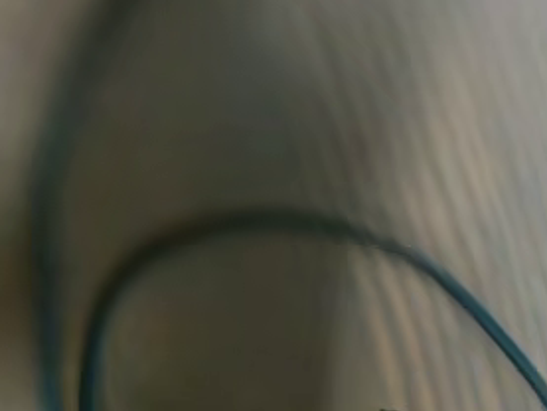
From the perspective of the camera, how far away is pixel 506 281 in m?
0.26

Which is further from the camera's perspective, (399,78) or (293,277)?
(399,78)

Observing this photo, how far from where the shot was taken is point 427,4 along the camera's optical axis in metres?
0.23

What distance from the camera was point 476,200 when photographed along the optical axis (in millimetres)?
248

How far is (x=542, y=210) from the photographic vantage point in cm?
26.9

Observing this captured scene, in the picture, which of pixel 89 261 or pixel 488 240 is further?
pixel 488 240

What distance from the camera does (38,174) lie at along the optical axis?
15.4 centimetres

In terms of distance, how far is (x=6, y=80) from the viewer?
0.491ft

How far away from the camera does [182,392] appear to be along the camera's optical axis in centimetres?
17.9

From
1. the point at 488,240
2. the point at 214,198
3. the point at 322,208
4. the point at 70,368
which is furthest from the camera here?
the point at 488,240

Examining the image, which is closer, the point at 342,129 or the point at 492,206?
the point at 342,129

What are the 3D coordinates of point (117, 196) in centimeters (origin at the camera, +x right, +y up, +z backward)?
(-4.2, 0.2, -16.7)

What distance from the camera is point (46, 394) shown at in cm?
15.6

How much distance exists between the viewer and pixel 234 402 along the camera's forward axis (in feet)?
0.62

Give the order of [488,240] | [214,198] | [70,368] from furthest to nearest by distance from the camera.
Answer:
[488,240] > [214,198] > [70,368]

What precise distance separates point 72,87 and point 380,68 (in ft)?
0.35

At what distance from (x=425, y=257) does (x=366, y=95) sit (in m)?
0.06

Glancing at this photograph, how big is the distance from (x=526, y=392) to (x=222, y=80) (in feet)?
0.57

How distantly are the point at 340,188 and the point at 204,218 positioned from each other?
0.05 metres

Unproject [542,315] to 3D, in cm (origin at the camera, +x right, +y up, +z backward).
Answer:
(10.3, -4.3, -27.0)

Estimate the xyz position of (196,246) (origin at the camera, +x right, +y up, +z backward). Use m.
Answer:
(-0.022, -0.011, -0.181)

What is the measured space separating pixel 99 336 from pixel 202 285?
0.03 m

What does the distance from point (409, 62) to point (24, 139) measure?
13.4cm
